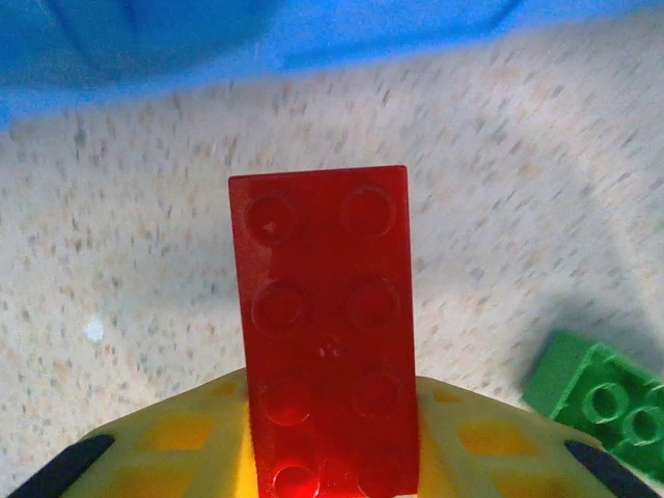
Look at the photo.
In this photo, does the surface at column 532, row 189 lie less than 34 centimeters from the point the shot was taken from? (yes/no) yes
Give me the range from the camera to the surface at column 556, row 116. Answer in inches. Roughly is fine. roughly 6 inches
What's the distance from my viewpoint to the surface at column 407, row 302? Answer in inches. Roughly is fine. roughly 3 inches
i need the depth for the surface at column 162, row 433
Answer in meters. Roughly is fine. roughly 0.07 meters
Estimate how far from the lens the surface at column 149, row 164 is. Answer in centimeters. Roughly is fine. roughly 15 centimeters
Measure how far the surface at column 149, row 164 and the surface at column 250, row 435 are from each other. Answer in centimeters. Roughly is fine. roughly 12 centimeters
